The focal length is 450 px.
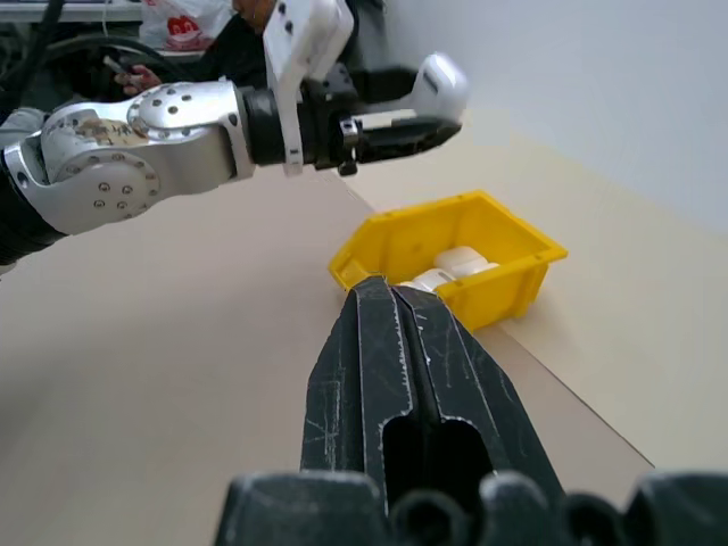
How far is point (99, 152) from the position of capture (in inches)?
9.43

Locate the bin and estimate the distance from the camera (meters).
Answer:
[501, 274], 0.351 meters

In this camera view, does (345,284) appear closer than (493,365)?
No

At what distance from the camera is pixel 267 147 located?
10.97 inches

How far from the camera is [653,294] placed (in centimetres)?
46.7

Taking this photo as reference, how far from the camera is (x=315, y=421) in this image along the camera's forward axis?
6.0 centimetres

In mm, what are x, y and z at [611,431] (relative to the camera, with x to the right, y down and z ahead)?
(192, 121, 333)

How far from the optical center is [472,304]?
35.6 centimetres

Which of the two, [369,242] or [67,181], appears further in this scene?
[369,242]

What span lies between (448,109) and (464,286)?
0.415 ft

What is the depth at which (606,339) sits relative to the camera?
0.407 m

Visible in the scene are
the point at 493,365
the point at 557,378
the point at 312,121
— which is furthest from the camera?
the point at 557,378

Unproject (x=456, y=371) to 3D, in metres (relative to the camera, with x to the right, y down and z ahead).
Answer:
(0.014, 0.014, 0.065)

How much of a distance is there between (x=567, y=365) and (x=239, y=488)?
0.389 m

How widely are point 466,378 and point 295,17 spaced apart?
0.231m

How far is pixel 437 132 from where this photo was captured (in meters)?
0.299

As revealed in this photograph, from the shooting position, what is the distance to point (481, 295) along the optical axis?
0.355m
